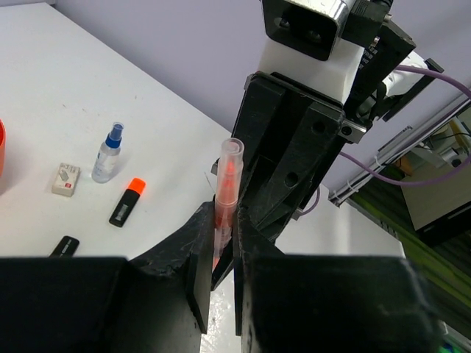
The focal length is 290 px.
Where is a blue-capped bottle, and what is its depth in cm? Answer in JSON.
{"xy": [107, 153], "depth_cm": 46.9}
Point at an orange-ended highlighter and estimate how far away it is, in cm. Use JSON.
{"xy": [126, 201], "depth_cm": 50.6}
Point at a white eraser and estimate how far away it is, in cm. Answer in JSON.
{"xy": [66, 178], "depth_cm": 47.0}
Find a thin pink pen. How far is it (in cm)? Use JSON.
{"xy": [228, 181], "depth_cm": 12.3}
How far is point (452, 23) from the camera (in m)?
0.594
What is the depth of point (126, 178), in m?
0.554
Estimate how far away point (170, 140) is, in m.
0.689
